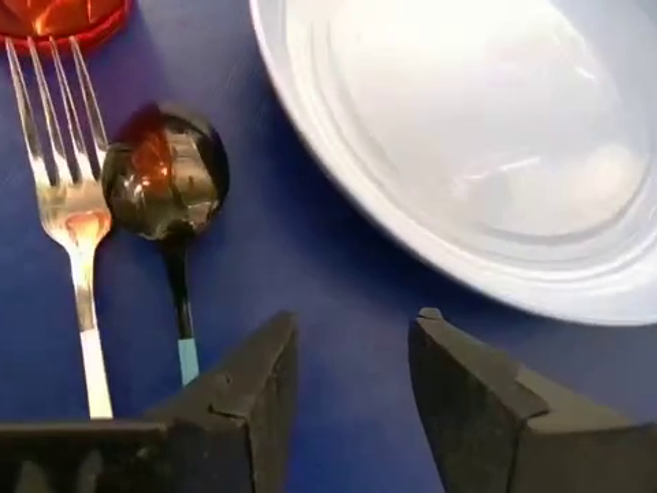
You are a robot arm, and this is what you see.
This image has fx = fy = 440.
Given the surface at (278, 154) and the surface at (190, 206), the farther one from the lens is the surface at (278, 154).
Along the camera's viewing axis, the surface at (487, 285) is 146 millimetres out.
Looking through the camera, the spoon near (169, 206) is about 141 millimetres away.
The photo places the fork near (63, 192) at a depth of 146 millimetres.
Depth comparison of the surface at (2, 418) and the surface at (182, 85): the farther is the surface at (182, 85).
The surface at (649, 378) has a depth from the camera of 187 millimetres.
